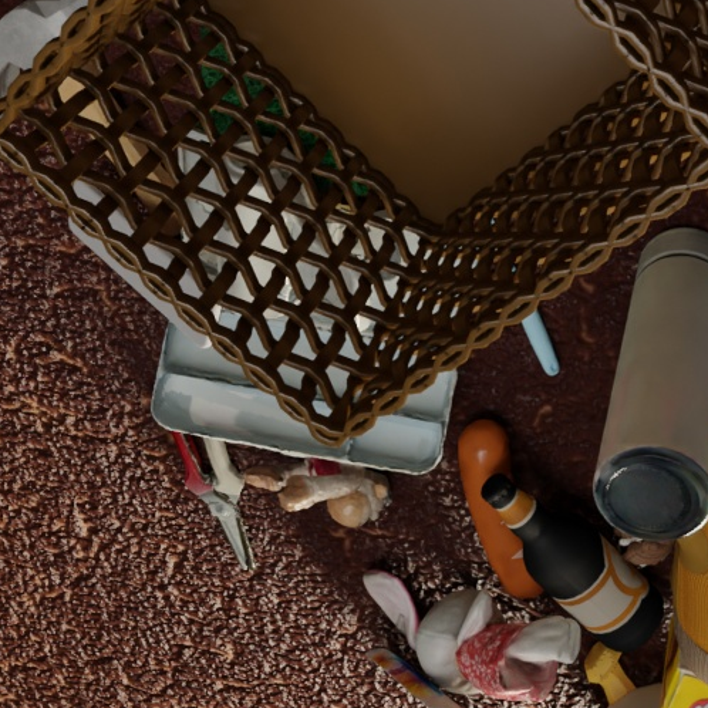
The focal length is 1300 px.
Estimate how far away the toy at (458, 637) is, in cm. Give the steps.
Opposite edges: (369, 594), (581, 631)
Real size ≈ 16.9 cm
Size in the image = √((581 − 369)² + (631 − 594)²) = 215 px
Depth = focal length × real size / size in the image = 1300 × 16.9 / 215 = 102.2 cm
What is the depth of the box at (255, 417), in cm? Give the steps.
Opposite edges: (156, 376), (446, 426)
Real size ≈ 20.3 cm
Size in the image = √((446 − 156)² + (426 − 376)²) = 294 px
Depth = focal length × real size / size in the image = 1300 × 20.3 / 294 = 89.8 cm
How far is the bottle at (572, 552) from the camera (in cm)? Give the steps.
Opposite edges: (483, 483), (652, 637)
Real size ≈ 16.9 cm
Size in the image = √((652 − 483)² + (637 − 483)²) = 229 px
Depth = focal length × real size / size in the image = 1300 × 16.9 / 229 = 95.9 cm
